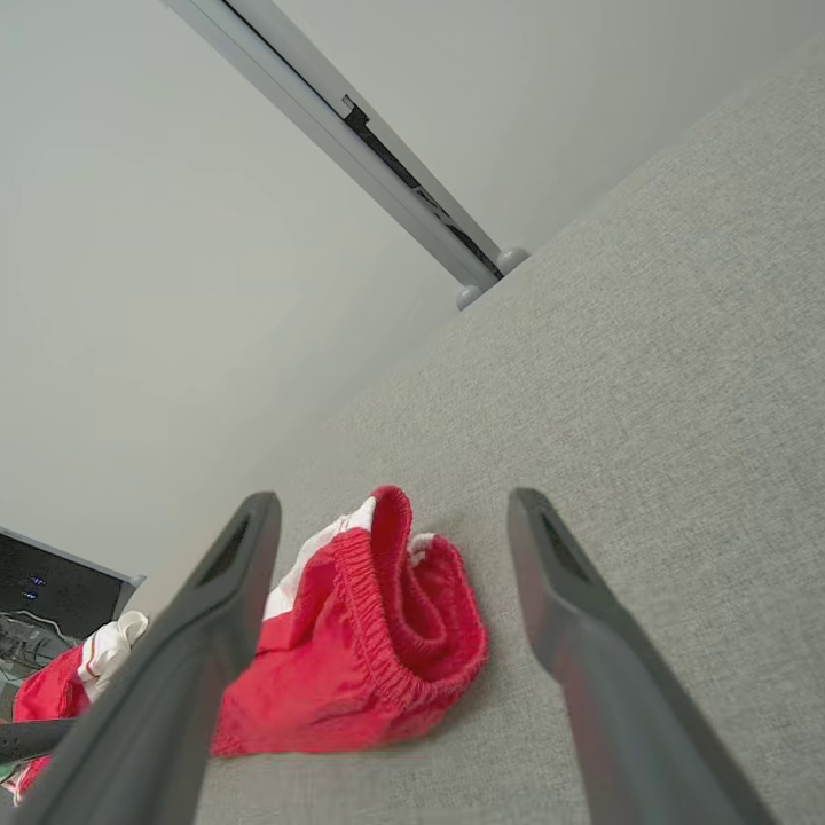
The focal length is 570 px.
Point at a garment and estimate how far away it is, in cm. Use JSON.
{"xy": [366, 653], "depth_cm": 23.2}
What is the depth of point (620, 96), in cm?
58.5
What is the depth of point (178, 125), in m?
0.61
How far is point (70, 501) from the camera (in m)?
1.00
